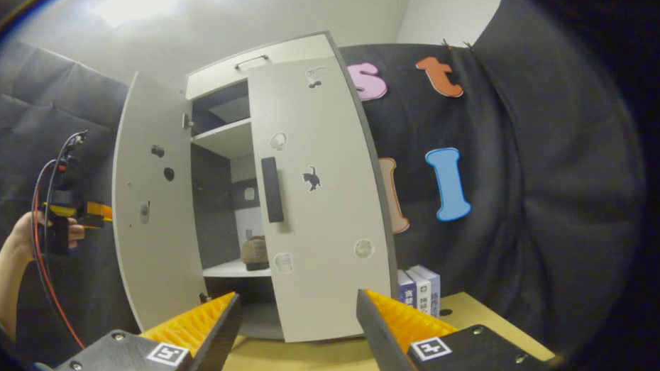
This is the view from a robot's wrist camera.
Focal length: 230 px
> If I drew a straight line from the point at (x=305, y=239) to the point at (x=296, y=209), how long would it be?
a: 3 inches
b: 1 inch
a: 3 inches
> Is the point at (x=305, y=239) less than 8.3 inches from the camera?
a: Yes
b: No
b: No
> I want to know how far the point at (x=296, y=209) is from the camera.
a: 19 inches
b: 39 inches
a: 19 inches
